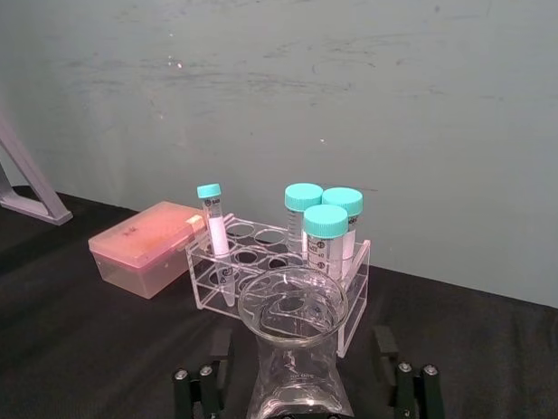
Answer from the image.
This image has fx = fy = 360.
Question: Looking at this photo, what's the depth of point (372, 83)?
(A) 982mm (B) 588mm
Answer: B

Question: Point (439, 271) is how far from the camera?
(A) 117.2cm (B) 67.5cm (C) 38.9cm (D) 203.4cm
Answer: B

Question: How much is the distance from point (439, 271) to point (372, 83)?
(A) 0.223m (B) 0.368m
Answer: B

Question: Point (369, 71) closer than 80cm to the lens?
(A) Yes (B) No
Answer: A

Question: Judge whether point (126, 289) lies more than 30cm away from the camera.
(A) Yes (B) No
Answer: A

